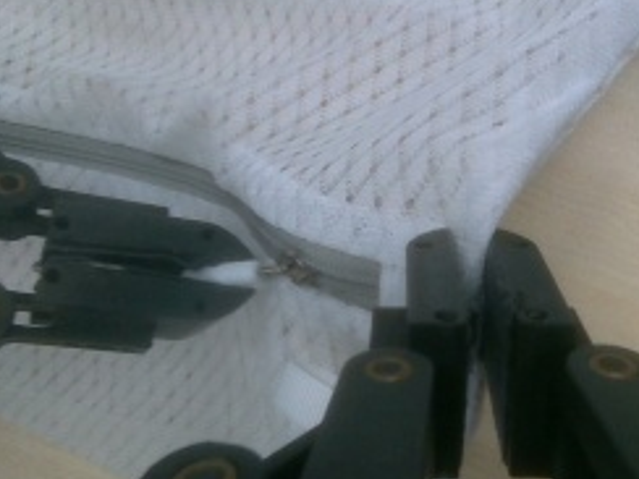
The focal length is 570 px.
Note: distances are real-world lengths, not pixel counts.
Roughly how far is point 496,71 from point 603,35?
2.6 centimetres

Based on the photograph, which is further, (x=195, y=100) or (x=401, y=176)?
(x=195, y=100)

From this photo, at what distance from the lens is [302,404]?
0.16m

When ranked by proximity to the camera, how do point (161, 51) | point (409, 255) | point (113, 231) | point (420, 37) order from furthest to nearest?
point (161, 51)
point (420, 37)
point (113, 231)
point (409, 255)

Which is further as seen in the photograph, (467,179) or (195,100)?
(195,100)

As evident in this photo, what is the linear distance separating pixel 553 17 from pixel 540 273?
7.2 centimetres

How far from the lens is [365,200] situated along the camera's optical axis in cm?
13.7

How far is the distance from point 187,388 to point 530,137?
0.13 meters

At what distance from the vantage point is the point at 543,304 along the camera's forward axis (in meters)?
0.07

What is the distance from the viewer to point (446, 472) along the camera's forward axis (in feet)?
0.25

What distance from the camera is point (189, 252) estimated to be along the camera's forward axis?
5.10 inches

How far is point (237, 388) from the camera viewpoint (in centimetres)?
17.5

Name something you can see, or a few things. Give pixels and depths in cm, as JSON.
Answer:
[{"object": "zipper", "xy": [336, 273], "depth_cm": 14.3}, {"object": "bag", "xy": [456, 103], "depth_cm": 13.5}]

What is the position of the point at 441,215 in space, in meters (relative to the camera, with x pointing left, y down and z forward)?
(-0.027, -0.005, 0.124)

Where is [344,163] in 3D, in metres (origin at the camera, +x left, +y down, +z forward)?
(-0.007, -0.019, 0.144)

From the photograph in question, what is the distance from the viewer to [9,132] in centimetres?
19.0

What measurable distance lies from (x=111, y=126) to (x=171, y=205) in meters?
0.03

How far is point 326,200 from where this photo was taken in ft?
0.46
